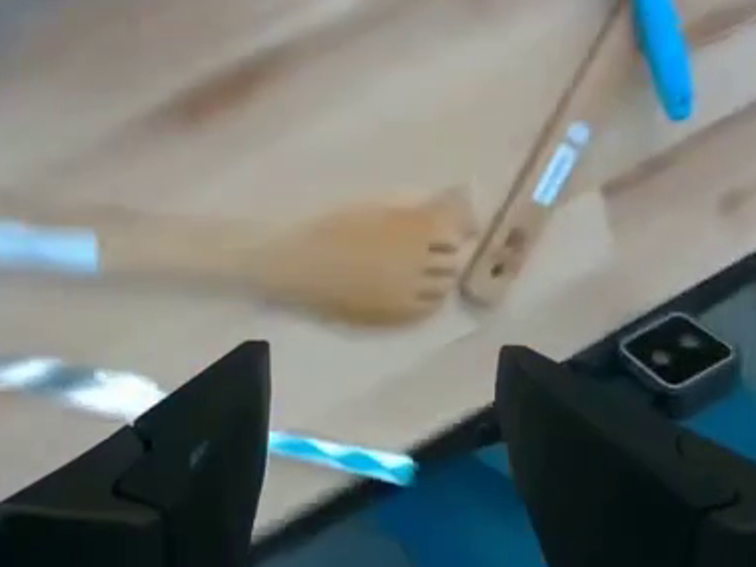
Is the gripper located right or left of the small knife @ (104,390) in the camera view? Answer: right
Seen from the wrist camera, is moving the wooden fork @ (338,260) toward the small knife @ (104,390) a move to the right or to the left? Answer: left
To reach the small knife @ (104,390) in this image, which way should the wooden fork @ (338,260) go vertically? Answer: down
